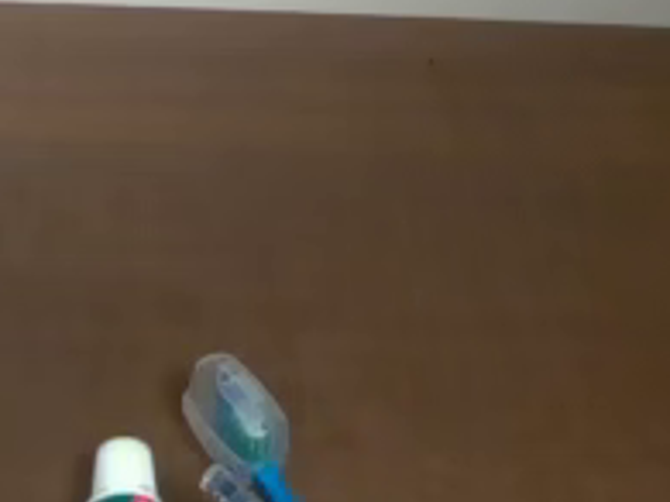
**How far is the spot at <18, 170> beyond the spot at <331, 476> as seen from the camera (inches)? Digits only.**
4.7

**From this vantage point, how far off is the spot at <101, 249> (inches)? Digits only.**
16.5

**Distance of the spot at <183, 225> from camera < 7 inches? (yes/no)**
No

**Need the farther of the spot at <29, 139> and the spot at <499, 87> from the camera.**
spot at <499, 87>

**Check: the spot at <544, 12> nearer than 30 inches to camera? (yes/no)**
Yes

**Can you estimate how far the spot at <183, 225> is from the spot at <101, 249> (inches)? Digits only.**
1.4

